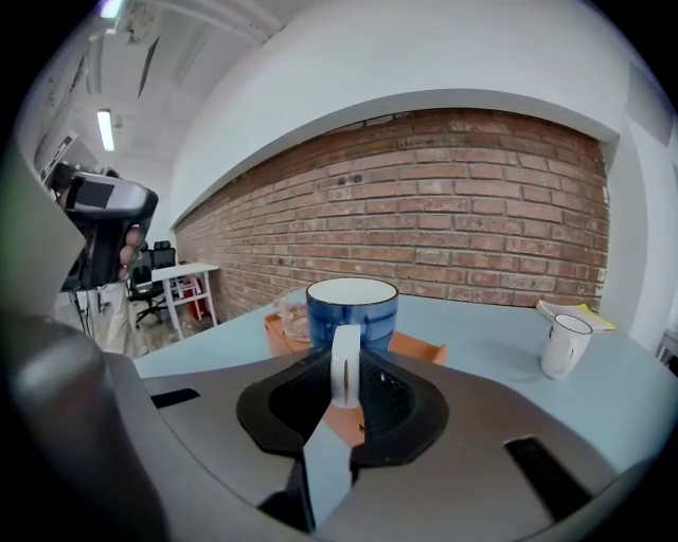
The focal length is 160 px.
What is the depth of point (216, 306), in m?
1.54
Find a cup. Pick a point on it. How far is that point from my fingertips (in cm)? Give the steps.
Where the fingertips would meet: at (336, 346), depth ~ 10.7 cm
Cup: at (352, 313), depth ~ 11.0 cm
Forward = object depth - fingertip depth = 11.0 - 10.7 = 0.3 cm
Right of the fingertips ~ 1.1 cm
Down from the fingertips ~ -2.3 cm
Distance = sqrt(forward**2 + right**2 + down**2) = sqrt(0.3**2 + 1.1**2 + (-2.3)**2) = 2.6 cm
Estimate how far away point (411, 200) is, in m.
0.50
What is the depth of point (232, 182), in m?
0.98
